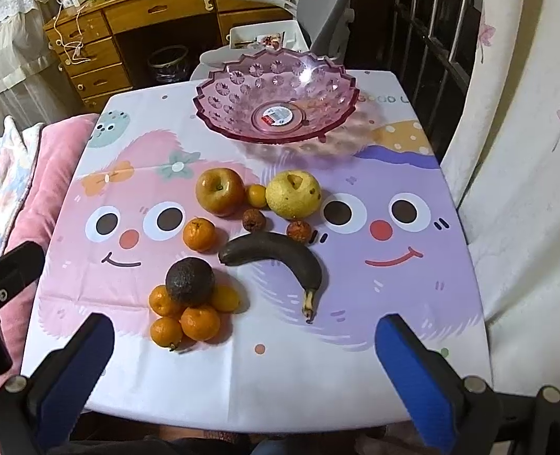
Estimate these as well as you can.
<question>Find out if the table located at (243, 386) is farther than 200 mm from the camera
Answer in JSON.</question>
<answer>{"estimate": true}</answer>
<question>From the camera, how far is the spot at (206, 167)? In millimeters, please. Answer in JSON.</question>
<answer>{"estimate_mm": 500}</answer>
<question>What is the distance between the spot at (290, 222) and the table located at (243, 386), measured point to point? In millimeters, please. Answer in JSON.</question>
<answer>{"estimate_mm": 224}</answer>
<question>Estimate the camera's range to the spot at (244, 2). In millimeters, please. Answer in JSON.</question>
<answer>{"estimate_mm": 1057}</answer>
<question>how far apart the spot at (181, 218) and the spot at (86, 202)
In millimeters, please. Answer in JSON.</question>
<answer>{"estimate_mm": 193}</answer>
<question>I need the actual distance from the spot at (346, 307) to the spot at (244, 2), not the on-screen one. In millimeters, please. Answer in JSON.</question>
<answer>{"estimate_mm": 1233}</answer>
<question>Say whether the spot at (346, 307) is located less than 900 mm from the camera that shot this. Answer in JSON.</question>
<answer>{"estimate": true}</answer>
